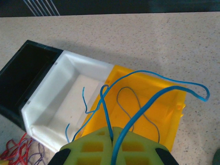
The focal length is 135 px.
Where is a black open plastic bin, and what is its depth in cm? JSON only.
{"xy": [24, 72], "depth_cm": 30.3}
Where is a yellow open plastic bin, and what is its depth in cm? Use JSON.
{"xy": [173, 115], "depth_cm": 18.7}
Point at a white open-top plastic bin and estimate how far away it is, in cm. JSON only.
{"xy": [45, 103], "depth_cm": 27.4}
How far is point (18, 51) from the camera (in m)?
0.317
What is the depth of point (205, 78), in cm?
27.2
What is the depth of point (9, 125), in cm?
32.3
